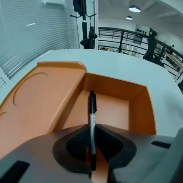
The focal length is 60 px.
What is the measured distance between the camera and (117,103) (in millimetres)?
142

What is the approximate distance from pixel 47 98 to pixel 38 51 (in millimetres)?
673

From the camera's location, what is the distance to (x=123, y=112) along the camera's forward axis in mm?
129

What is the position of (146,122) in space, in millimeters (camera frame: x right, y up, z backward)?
(90, -50, -80)

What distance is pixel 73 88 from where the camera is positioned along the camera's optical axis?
3.46 inches

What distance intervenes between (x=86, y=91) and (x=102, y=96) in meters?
0.041

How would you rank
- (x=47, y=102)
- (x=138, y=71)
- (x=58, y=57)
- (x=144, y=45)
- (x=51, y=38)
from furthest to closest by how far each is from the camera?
(x=144, y=45)
(x=51, y=38)
(x=58, y=57)
(x=138, y=71)
(x=47, y=102)

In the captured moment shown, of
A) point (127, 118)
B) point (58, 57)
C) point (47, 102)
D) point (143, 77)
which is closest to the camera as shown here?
point (47, 102)

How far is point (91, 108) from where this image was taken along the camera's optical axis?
12.5 cm

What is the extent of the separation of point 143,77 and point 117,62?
0.451ft

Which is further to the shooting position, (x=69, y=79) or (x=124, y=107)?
(x=124, y=107)

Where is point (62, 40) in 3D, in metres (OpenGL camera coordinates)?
(-0.358, 0.642, -0.641)

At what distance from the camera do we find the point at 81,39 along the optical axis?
90.4 centimetres

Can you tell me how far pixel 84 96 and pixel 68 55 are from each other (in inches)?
13.11

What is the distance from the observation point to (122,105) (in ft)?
0.455

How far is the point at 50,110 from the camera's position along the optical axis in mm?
66

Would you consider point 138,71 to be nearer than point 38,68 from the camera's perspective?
No

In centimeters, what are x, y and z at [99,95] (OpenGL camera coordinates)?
(2.0, -0.9, -15.4)

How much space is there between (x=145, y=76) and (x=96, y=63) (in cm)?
21.9

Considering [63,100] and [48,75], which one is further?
[48,75]

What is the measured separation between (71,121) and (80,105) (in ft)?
0.128

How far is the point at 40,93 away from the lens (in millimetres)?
82

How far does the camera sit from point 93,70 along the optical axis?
233mm
